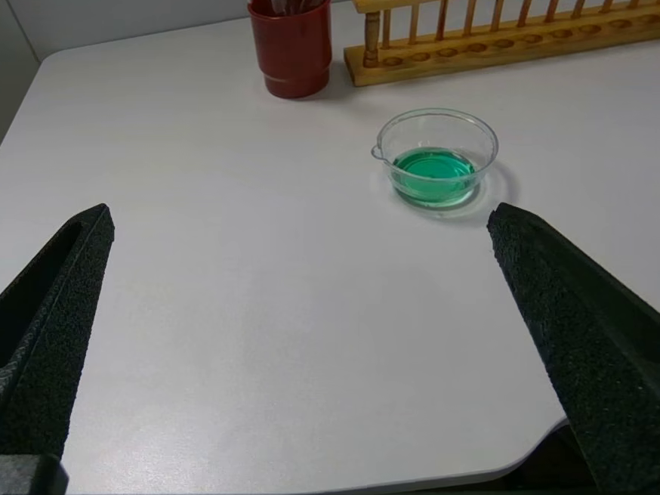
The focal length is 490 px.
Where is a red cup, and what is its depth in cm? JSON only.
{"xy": [291, 38], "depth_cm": 46.2}
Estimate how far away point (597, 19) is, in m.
0.49
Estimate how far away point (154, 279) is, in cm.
36.8
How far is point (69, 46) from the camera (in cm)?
69.1
